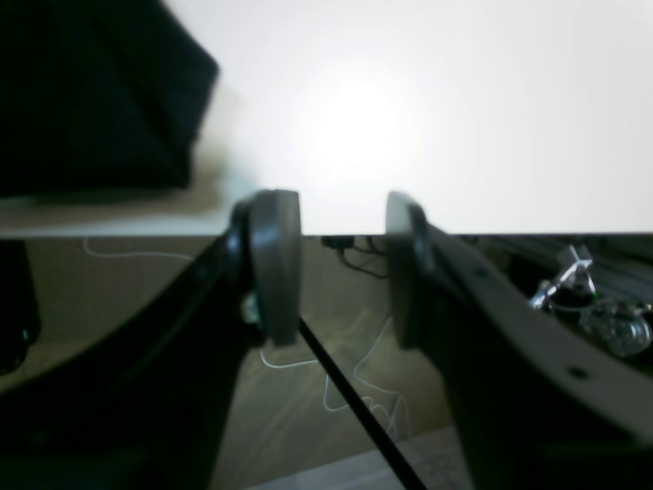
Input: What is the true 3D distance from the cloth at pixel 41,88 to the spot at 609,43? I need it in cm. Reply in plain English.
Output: The 3D distance between the cloth at pixel 41,88 and the spot at 609,43 comes to 27.6 cm.
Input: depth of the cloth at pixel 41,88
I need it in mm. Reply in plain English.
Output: From the lens, the cloth at pixel 41,88 is about 109 mm away.
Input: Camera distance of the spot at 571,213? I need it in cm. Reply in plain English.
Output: The distance between the lens and the spot at 571,213 is 25.1 cm.
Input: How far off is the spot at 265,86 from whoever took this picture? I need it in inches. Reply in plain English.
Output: Measured from the camera, the spot at 265,86 is 5.3 in away.
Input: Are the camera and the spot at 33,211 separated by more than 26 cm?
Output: no
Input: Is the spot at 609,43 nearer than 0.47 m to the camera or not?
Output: yes
